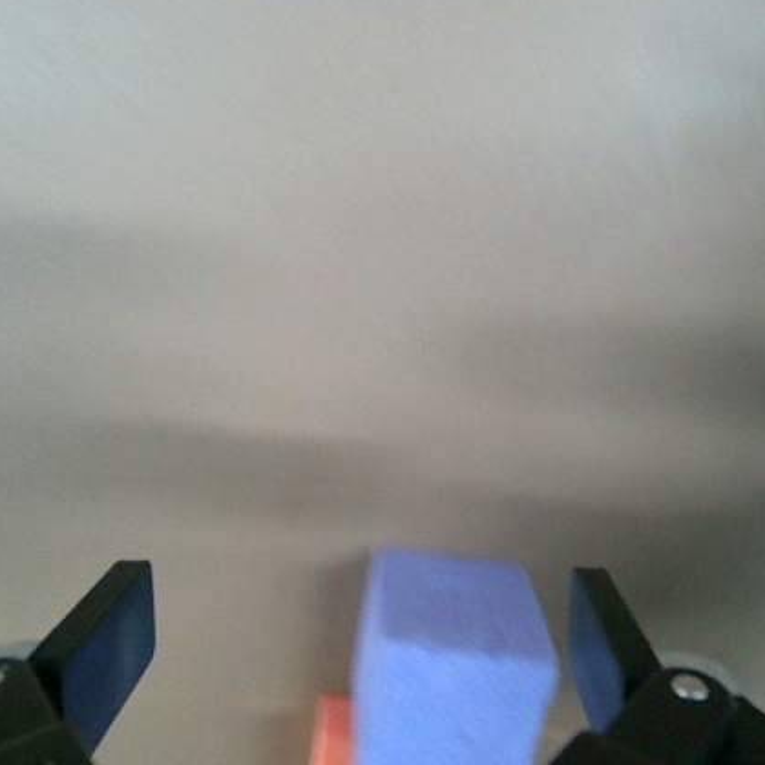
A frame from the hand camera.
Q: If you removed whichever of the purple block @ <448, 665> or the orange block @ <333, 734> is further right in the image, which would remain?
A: the orange block
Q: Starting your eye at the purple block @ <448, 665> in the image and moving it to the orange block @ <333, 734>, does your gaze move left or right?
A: left
